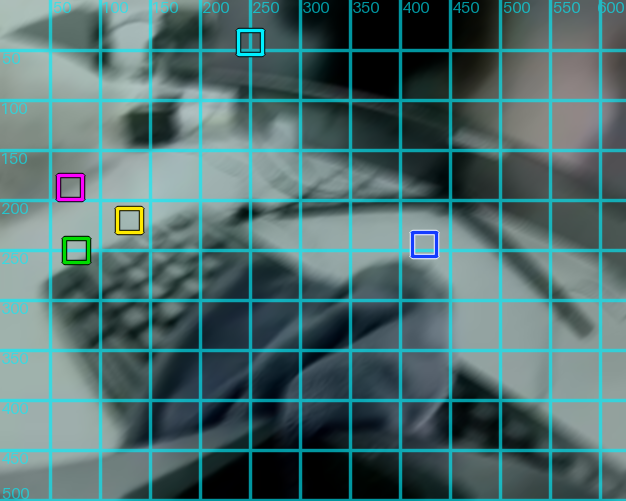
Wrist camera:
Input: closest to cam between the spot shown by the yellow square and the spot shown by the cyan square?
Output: The spot shown by the yellow square is closer to the camera.
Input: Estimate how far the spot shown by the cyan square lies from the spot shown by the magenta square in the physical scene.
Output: Looks like 25.8 cm.
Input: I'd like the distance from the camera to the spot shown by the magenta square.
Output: 28.2 cm.
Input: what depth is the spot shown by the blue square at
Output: The spot shown by the blue square sits about 29.4 cm away.
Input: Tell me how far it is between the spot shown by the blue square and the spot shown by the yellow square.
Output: 28.6 cm or so.
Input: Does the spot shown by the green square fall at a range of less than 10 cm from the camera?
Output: no
